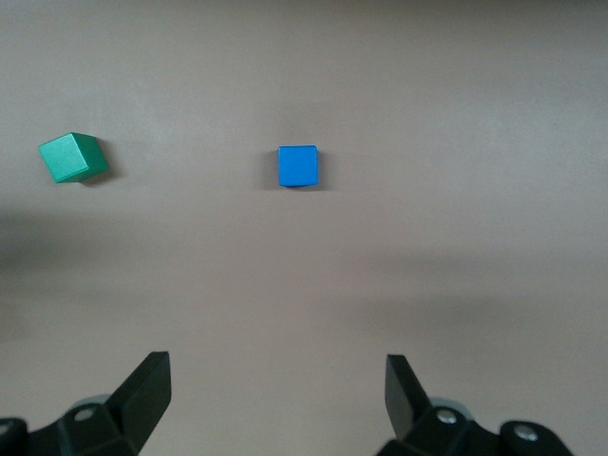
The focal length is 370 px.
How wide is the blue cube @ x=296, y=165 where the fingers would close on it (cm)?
5.3 cm
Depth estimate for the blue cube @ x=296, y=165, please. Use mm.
465 mm
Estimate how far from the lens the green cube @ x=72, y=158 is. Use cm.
45.5 cm
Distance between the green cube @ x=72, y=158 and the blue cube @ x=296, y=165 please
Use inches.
11.0 in
